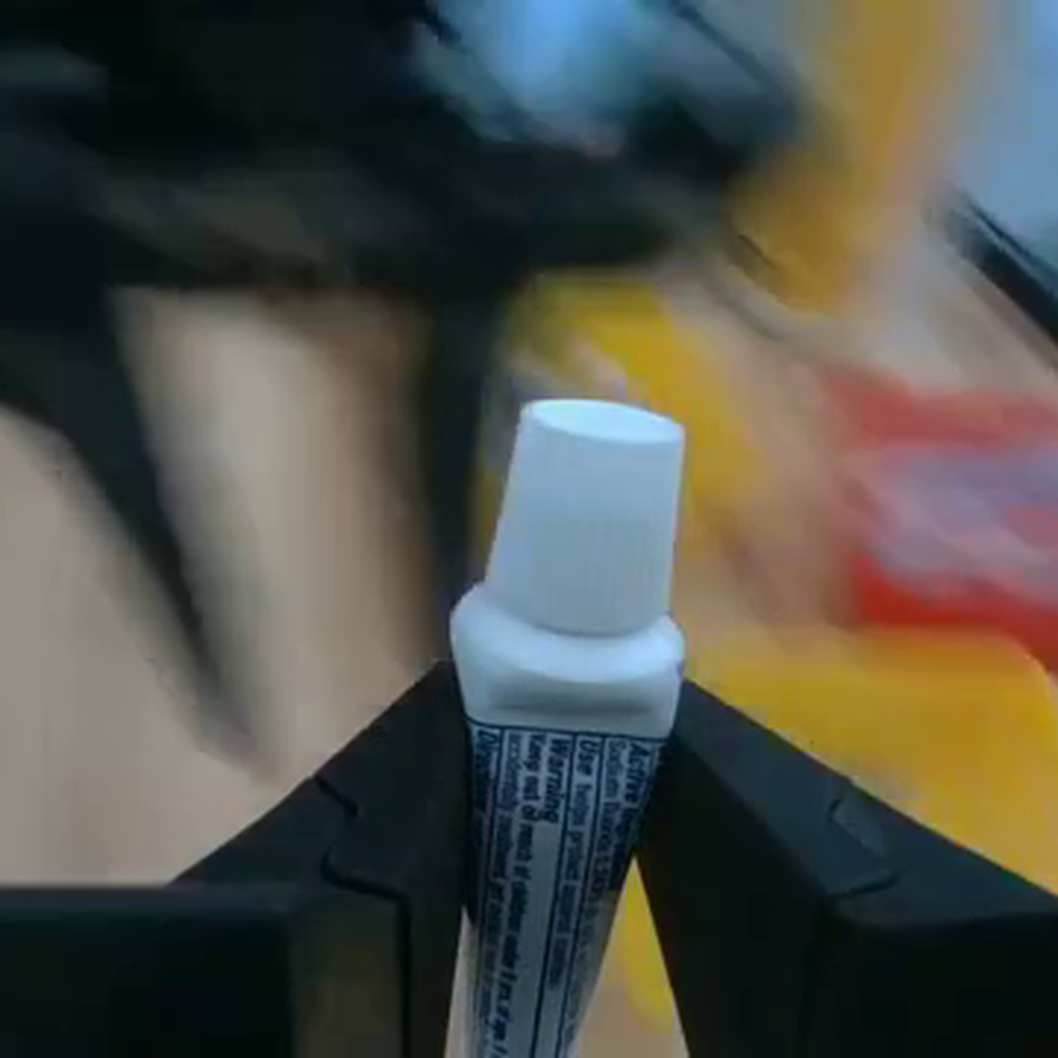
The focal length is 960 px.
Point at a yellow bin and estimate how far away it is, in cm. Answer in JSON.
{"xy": [927, 709], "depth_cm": 34.2}
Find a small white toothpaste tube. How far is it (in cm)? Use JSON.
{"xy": [565, 636], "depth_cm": 9.1}
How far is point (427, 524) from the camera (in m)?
0.142
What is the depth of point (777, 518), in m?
0.429
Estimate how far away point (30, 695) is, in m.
0.352
